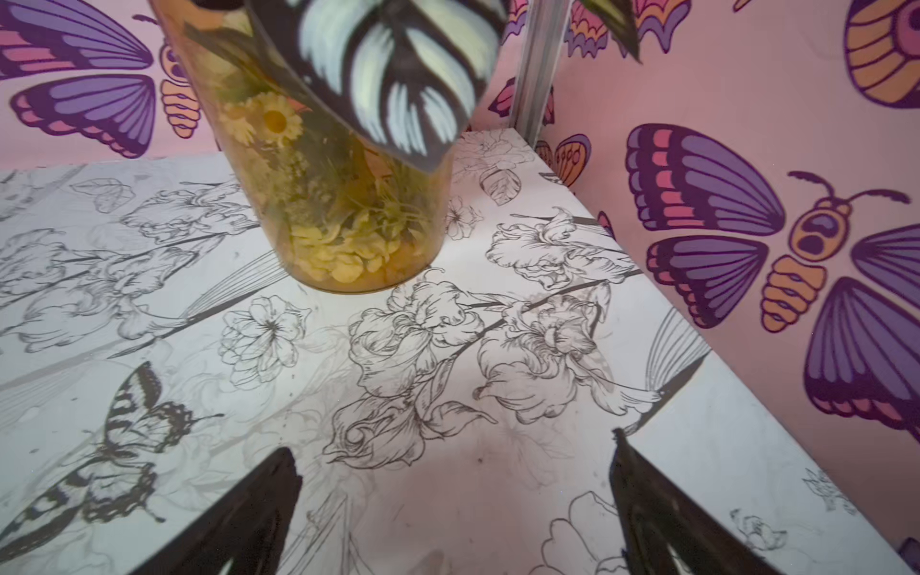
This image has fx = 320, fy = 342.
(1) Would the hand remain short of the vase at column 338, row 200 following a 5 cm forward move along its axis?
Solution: yes
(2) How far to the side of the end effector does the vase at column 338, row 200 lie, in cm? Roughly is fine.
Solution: My estimate is 7 cm left.
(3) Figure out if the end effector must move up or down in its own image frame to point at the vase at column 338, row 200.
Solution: Up, in the image.
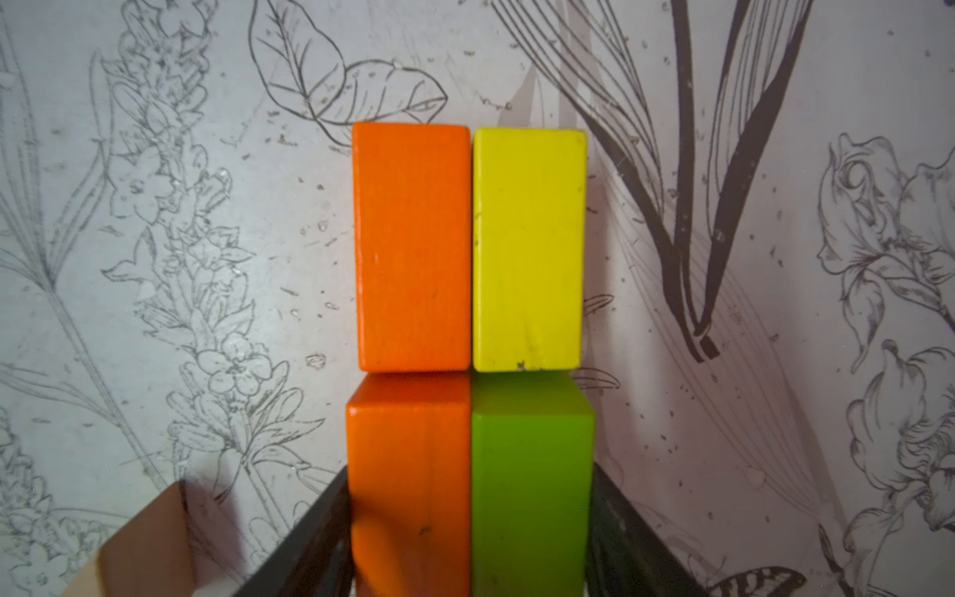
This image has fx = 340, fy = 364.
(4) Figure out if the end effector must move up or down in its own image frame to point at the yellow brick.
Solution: Up, in the image.
